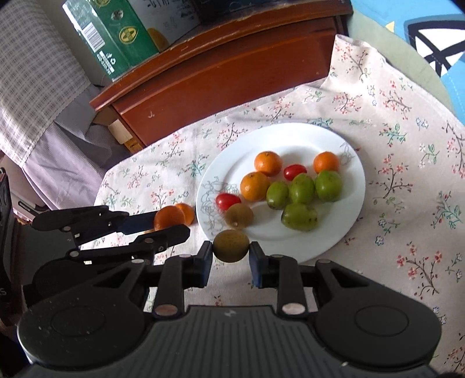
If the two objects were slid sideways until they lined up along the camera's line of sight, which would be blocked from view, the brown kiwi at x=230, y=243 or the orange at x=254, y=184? the orange
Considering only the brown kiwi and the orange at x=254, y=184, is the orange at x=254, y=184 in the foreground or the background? the background
